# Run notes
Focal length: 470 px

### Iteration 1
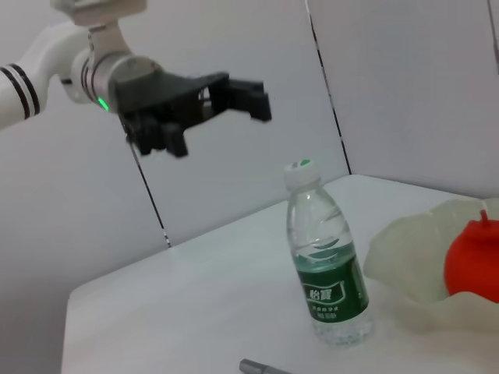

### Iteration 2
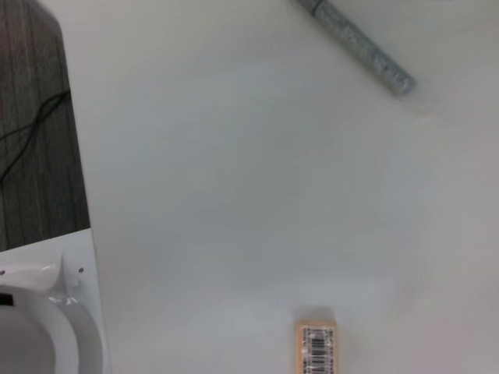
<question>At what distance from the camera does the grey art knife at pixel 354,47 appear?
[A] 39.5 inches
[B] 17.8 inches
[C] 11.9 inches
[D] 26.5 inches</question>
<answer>C</answer>
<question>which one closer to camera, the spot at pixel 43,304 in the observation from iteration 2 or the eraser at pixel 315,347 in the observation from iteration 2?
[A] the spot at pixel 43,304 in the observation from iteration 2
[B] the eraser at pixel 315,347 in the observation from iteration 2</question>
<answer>B</answer>
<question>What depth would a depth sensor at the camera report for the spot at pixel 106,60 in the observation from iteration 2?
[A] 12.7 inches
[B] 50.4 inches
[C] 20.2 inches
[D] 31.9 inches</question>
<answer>A</answer>
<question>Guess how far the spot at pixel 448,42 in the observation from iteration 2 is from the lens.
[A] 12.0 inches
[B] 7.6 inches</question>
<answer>A</answer>
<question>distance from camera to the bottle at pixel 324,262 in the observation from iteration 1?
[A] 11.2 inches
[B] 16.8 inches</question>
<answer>B</answer>
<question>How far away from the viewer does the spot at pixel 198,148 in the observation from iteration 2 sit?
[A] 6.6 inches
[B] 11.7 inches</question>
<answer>B</answer>
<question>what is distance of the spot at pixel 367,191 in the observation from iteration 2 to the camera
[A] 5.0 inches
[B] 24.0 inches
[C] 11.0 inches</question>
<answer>C</answer>
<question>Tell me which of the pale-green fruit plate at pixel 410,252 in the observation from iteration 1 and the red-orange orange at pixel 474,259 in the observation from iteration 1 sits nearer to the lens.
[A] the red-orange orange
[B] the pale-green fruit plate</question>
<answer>A</answer>
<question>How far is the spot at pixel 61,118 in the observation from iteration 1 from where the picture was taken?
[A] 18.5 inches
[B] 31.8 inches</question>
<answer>B</answer>
